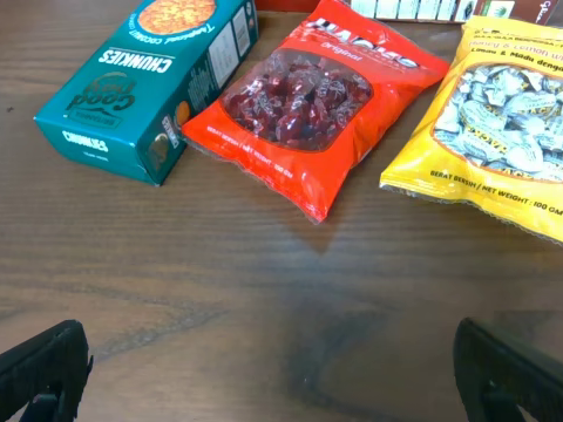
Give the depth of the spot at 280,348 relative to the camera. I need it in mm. 185 millimetres.
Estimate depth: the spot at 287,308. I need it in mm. 195 millimetres.
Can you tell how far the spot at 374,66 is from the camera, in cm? 24.6 centimetres.
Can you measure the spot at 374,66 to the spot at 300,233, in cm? 12.0 centimetres.
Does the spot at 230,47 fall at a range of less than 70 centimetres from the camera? Yes.
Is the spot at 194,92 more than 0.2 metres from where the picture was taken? Yes.
